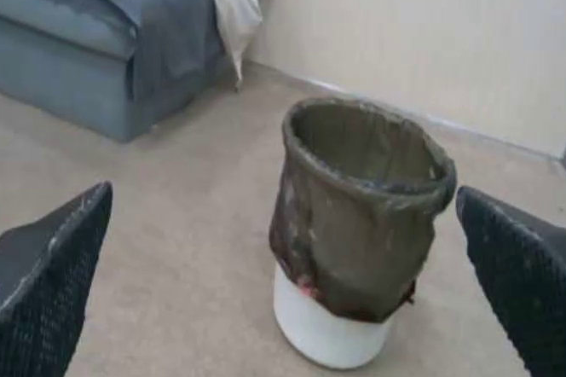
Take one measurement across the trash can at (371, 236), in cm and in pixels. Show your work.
True span ≈ 21.0 cm
Edges: (271, 224), (430, 244)
Span in pixels = √((430 − 271)² + (244 − 224)²) = 160 px
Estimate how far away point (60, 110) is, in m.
1.038
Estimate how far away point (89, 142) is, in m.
0.982
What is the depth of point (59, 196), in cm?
81.3
